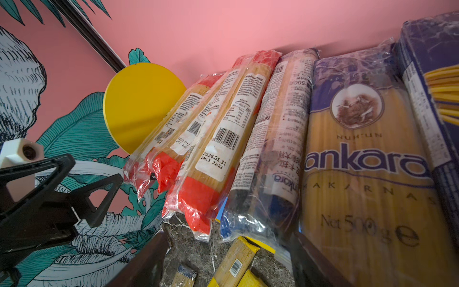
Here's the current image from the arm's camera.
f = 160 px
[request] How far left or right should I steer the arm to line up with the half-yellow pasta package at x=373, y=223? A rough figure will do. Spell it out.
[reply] eight centimetres to the right
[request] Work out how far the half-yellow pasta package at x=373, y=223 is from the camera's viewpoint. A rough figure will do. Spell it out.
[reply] nine centimetres
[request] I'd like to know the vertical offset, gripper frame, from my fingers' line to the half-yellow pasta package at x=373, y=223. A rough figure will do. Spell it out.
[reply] one centimetre up
